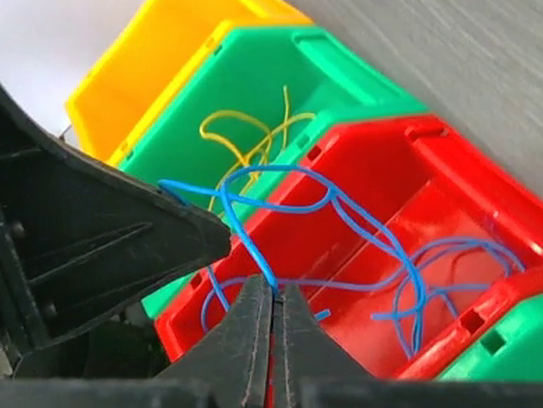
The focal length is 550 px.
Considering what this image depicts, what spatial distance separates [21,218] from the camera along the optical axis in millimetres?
168

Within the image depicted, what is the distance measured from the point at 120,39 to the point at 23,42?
0.473 ft

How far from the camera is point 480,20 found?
1.077 feet

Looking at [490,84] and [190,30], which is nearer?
[490,84]

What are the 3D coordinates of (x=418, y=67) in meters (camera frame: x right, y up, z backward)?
(0.092, 0.085, -0.344)

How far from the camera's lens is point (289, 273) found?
29.8 cm

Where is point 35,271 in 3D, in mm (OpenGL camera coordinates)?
(-75, -22, -174)

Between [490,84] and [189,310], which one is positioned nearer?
[189,310]

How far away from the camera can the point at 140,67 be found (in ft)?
1.453

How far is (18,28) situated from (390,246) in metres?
0.401

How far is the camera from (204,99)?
1.147ft

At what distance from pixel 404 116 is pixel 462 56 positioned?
81 mm

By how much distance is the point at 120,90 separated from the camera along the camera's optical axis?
1.458 feet

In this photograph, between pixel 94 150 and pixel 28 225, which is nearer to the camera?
pixel 28 225

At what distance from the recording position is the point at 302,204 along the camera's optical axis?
0.885 feet

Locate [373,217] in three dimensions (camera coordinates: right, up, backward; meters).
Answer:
(0.056, -0.007, -0.298)

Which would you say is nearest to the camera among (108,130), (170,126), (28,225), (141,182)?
(28,225)

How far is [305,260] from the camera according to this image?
297mm

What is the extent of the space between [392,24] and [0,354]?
0.311 metres

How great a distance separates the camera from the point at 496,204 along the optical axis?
0.234 m

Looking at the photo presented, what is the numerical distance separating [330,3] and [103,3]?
223 millimetres

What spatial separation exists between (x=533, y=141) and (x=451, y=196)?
0.170ft

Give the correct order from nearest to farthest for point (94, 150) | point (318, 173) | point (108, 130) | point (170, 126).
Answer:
1. point (318, 173)
2. point (170, 126)
3. point (94, 150)
4. point (108, 130)
